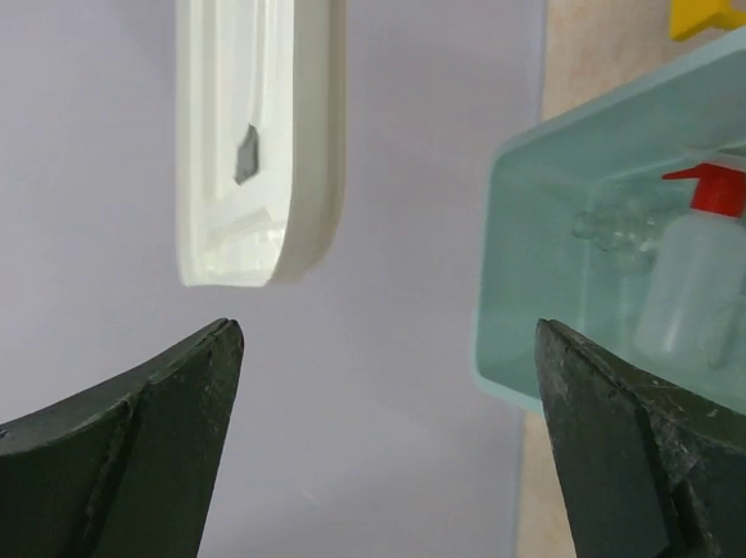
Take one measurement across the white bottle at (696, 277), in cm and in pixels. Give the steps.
True size ≈ 15.1 cm
Opposite edges: (680, 367), (716, 166)
Apparent size = sqrt((716 - 680)^2 + (367 - 166)^2) = 204 px
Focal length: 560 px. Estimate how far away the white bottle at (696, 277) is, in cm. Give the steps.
Depth = focal length * true size / apparent size = 560 * 15.1 / 204 = 41.5 cm
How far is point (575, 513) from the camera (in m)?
0.118
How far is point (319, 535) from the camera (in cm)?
62.6
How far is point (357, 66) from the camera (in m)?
0.672
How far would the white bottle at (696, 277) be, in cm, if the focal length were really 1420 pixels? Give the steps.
Depth = focal length * true size / apparent size = 1420 * 15.1 / 204 = 105.1 cm
